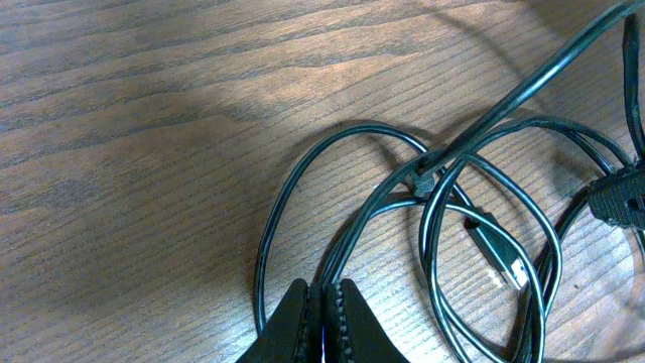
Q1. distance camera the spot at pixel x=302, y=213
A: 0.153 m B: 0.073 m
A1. A

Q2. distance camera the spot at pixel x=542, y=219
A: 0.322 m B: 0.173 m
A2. B

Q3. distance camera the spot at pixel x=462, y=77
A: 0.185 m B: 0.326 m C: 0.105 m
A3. A

